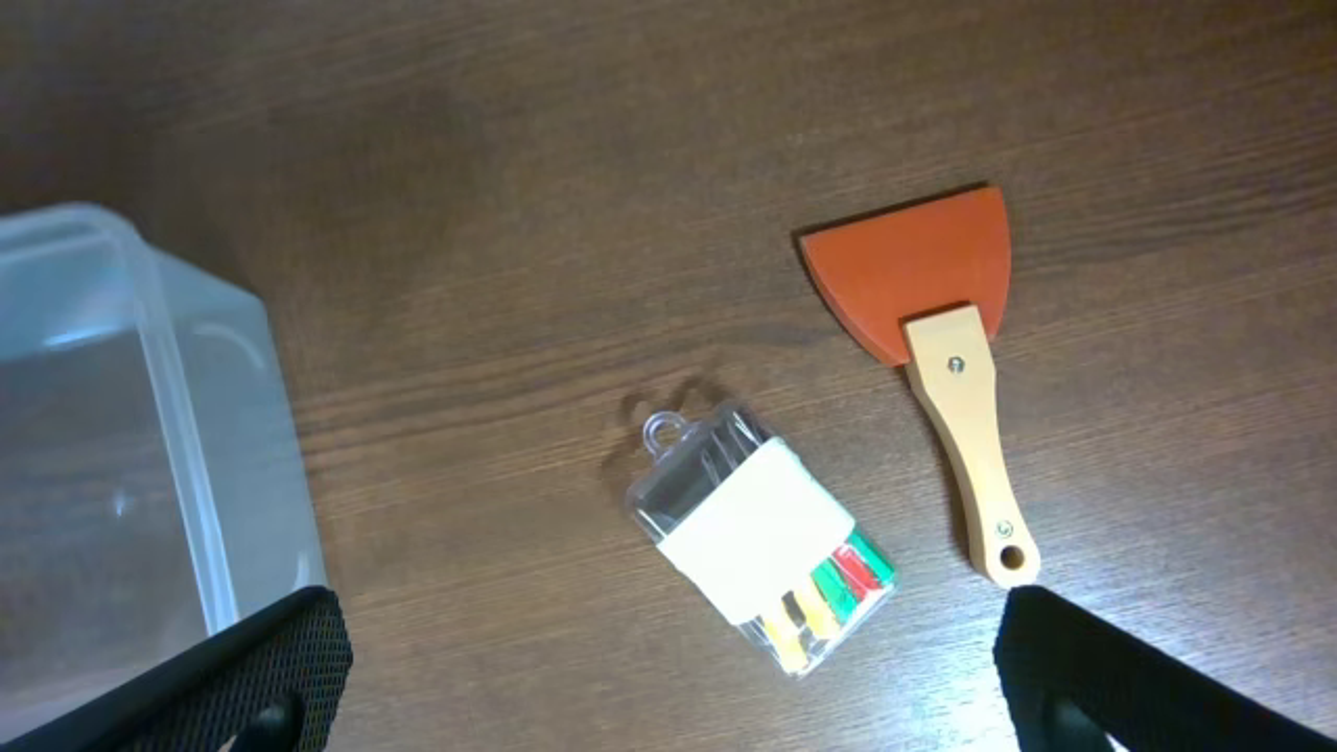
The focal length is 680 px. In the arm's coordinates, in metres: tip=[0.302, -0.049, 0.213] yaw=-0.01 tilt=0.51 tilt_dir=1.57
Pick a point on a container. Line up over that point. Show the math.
Container: pixel (159, 539)
Where the gripper would land: (666, 492)
Gap right in the picture ≈ -0.243 m
Gap up in the picture ≈ -0.027 m
Picture right, in the arm's axes = (cos(yaw), sin(yaw)) = (cos(-0.01), sin(-0.01)) = (1.000, -0.010)
Picture up, in the arm's axes = (-sin(yaw), cos(yaw)) = (0.010, 1.000)
Move = gap right × picture right + gap up × picture up = -0.243 × (1.000, -0.010) + (-0.027) × (0.010, 1.000) = (-0.243, -0.025) m
Goal = tip + move = (0.302, -0.049) + (-0.243, -0.025) = (0.059, -0.074) m
Length of the move = √((-0.243)² + (-0.025)²) = 0.244 m
Lined up before moving (within 0.02 m)? 0.244 ≥ 0.02, so no
